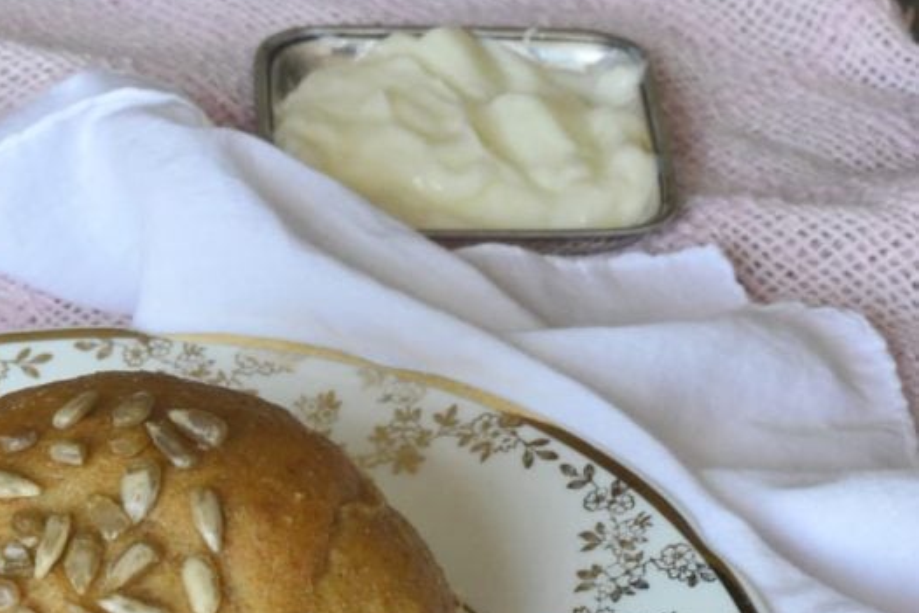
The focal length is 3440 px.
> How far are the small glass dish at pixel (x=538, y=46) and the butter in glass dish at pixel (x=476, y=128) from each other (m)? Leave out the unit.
0.035
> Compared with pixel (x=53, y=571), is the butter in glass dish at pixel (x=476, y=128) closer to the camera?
no
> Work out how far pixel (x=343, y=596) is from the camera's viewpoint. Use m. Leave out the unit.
0.463
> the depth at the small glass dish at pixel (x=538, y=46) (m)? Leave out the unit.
0.625
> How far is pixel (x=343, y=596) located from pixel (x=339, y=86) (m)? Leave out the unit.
0.171
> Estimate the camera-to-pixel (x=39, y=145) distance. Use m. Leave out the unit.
0.585
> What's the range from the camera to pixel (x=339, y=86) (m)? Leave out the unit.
0.610
